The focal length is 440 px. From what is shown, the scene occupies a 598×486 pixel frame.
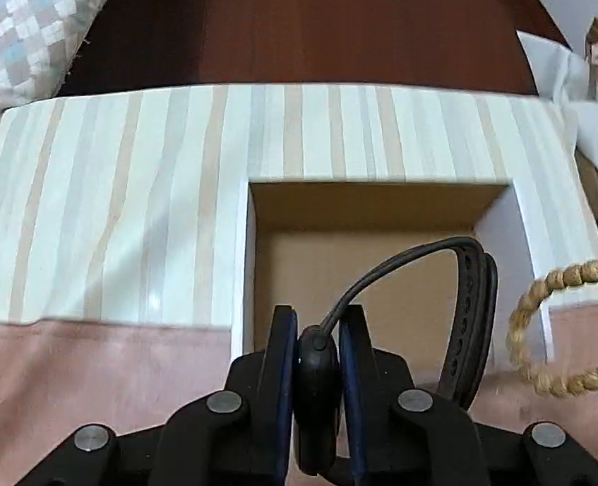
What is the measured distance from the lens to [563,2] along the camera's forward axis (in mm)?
912

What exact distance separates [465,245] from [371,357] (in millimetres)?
48

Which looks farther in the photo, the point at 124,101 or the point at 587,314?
the point at 124,101

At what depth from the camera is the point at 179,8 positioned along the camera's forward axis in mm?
1036

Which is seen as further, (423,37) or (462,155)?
(423,37)

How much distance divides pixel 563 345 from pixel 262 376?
296mm

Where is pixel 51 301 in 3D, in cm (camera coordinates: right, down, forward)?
(-18.4, 4.7, 28.5)

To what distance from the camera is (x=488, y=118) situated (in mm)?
367

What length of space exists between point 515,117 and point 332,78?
0.658 meters

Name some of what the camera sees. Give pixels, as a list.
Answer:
- black rubbery strap bracelet (466,325)

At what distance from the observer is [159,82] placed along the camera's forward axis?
933mm

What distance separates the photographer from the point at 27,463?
0.794 ft

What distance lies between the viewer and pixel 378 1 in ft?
3.520

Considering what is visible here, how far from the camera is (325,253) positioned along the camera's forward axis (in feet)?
1.026

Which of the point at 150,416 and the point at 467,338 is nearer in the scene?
the point at 467,338

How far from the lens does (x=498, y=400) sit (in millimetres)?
276

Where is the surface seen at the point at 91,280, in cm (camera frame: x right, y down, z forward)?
(-14.9, 2.9, 28.5)

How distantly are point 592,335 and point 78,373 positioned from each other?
39.7cm
